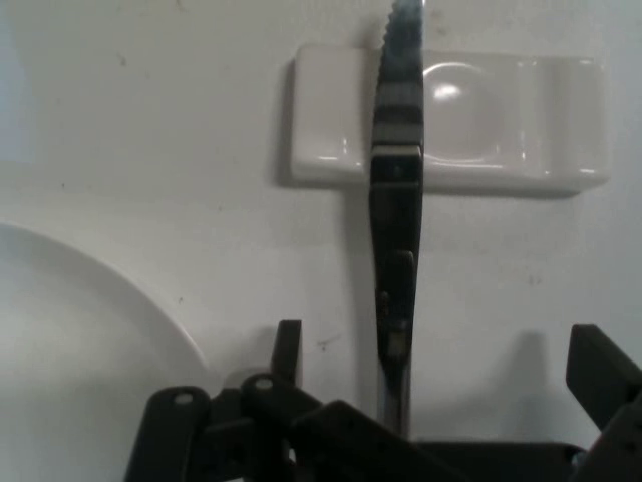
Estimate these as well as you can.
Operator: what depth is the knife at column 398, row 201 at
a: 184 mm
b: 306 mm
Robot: a
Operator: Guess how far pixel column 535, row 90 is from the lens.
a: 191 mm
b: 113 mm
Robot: a
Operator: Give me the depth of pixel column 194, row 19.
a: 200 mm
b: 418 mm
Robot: a
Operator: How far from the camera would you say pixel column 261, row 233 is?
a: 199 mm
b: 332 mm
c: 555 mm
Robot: a
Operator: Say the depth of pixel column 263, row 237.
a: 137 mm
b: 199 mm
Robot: b
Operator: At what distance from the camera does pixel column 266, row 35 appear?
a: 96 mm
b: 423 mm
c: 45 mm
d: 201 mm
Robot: d
